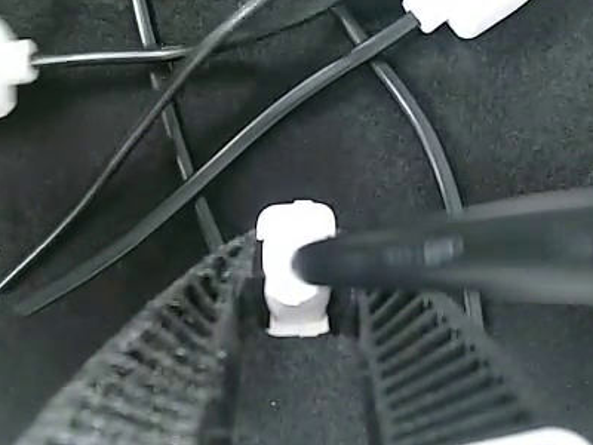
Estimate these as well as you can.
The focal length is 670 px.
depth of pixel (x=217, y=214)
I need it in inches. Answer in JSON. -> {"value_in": 7.6}
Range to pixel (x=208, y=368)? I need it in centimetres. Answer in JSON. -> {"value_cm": 9.7}
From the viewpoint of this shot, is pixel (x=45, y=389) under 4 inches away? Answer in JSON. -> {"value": false}
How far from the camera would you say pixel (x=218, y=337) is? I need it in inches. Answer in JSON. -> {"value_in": 4.1}
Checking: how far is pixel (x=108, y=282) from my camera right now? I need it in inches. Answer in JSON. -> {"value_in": 7.8}
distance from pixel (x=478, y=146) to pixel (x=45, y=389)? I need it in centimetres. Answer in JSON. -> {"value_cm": 13.8}
